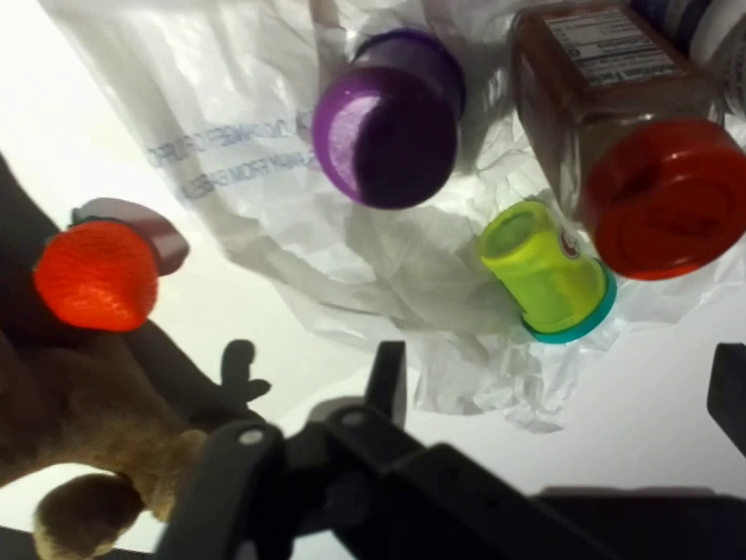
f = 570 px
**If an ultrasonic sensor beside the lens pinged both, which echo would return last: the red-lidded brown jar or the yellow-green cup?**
the yellow-green cup

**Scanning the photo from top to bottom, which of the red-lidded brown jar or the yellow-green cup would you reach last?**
the yellow-green cup

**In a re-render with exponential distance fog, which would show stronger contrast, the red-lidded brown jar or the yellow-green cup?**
the red-lidded brown jar

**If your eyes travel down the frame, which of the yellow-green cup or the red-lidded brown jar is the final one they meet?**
the yellow-green cup

